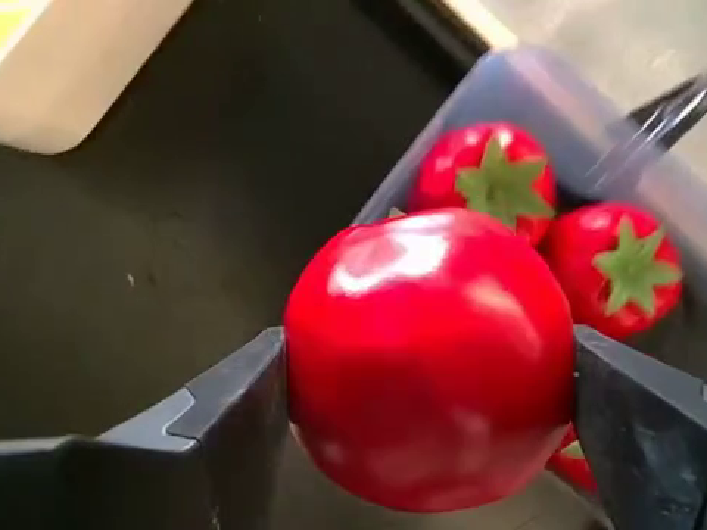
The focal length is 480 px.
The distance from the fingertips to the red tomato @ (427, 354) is 23 mm.
